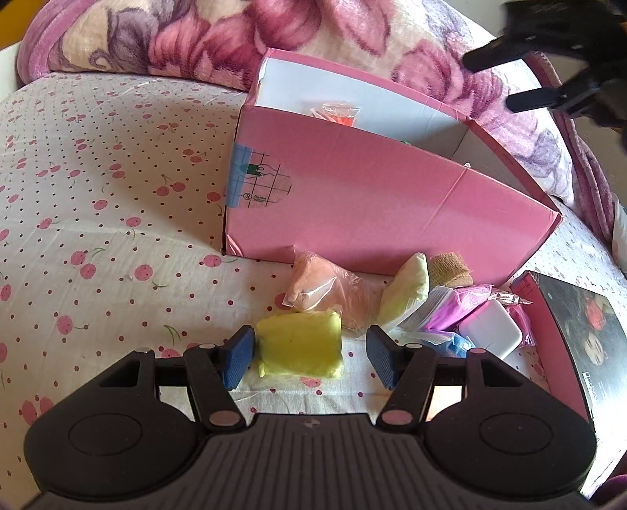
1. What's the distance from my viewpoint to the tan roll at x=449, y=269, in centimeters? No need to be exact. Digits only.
20
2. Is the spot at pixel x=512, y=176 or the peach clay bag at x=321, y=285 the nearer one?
peach clay bag at x=321, y=285
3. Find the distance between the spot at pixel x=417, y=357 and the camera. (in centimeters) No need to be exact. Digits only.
9
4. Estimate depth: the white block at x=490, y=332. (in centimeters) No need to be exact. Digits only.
19
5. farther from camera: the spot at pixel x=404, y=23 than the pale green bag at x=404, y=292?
Yes.
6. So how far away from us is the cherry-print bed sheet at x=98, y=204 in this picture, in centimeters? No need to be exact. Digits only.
19
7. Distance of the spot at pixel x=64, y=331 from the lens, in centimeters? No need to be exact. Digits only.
12
